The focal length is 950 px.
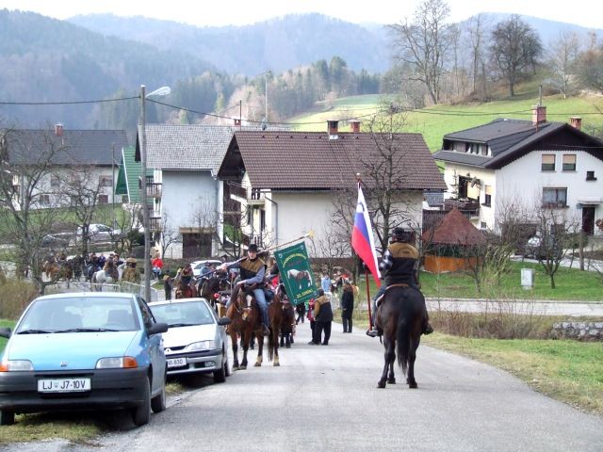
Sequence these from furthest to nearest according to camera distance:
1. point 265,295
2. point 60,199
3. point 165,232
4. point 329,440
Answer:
point 165,232
point 60,199
point 265,295
point 329,440

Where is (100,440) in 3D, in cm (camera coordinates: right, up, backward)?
(-204, -217, -963)

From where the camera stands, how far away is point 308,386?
14.3 m

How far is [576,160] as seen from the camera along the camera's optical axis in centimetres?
6556

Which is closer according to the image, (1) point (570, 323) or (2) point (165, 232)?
(1) point (570, 323)

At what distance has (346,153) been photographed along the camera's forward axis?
5628cm

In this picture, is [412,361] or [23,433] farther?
[412,361]

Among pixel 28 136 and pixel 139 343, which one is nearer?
pixel 139 343

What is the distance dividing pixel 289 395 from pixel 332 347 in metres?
13.1

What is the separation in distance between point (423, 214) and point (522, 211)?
6.33 meters

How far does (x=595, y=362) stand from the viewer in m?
21.8

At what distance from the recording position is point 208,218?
62719mm

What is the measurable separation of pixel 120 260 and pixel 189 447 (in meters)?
44.4

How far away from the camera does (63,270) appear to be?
3925 centimetres

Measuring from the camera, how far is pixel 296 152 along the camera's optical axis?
2197 inches

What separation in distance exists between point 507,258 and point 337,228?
11.1m

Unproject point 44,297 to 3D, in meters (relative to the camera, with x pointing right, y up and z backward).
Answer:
(-3.27, -0.91, -12.09)

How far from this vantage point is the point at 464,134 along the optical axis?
74875 mm

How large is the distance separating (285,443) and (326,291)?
27.7m

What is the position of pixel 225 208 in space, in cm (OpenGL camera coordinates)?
(-487, 112, -6097)

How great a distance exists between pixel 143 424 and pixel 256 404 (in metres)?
1.97

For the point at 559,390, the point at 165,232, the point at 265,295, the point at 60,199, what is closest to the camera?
the point at 559,390

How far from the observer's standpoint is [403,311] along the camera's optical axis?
13.9 m
